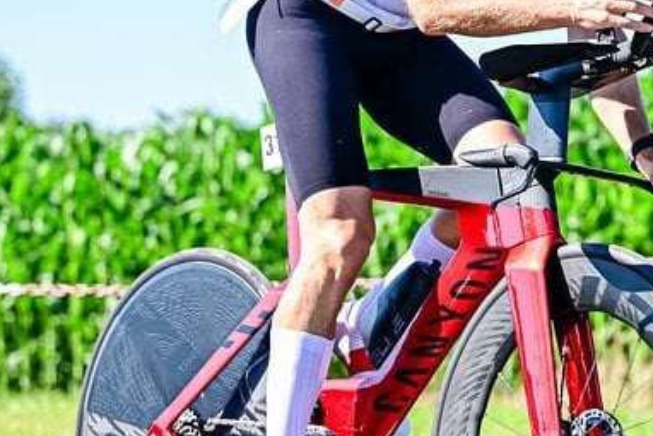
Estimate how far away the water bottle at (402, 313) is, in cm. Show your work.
Opposite edges: (435, 262), (363, 369)
Actual size ≈ 35.9 cm
Size in the image = √((435 − 363)² + (369 − 262)²) = 129 px
Focal length ≈ 1970 px
Distance = focal length × actual size / size in the image = 1970 × 35.9 / 129 = 548.2 cm
